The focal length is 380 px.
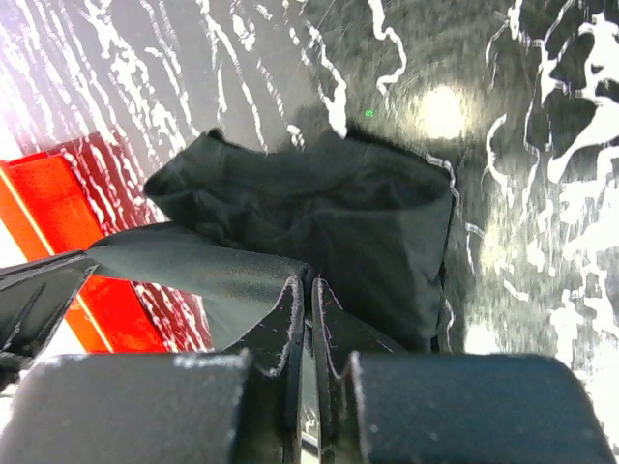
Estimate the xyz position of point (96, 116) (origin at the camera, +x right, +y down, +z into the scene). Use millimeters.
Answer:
(-238, -131, 411)

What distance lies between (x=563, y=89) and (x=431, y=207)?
74 mm

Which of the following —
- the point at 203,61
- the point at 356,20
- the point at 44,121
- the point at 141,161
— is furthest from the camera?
the point at 44,121

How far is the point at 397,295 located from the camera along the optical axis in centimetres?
22.6

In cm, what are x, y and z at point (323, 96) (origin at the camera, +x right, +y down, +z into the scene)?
(0.6, -7.9, 21.2)

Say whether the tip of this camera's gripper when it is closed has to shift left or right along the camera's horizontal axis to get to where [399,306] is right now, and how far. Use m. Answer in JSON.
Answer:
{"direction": "right", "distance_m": 0.054}

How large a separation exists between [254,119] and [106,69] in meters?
0.195

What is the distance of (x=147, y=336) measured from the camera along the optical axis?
650 mm

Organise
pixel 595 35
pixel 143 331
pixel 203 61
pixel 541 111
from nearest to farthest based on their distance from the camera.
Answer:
pixel 595 35 < pixel 541 111 < pixel 203 61 < pixel 143 331

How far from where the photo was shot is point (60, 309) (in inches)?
10.99

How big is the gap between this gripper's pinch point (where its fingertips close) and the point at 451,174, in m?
0.093

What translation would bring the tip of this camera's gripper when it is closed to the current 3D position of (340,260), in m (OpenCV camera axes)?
(0.019, -0.004, 0.085)

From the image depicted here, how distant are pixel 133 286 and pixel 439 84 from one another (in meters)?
0.590

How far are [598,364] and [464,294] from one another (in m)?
0.069

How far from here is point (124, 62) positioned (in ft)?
1.065

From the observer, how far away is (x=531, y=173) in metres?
0.163

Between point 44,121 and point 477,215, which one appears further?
point 44,121

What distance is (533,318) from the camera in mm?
194

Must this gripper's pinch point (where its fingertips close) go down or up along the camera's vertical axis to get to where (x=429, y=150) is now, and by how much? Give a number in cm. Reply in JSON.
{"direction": "up", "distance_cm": 6.2}

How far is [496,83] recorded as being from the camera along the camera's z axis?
6.11 inches

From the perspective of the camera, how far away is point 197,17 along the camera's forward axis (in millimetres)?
245

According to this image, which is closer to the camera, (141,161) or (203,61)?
(203,61)

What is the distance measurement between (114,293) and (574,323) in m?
0.612

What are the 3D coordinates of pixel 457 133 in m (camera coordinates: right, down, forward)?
(0.067, -0.047, 0.175)

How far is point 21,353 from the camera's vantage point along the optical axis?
26.6 cm

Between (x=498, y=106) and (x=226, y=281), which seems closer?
(x=498, y=106)

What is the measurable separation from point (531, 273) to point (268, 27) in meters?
0.193
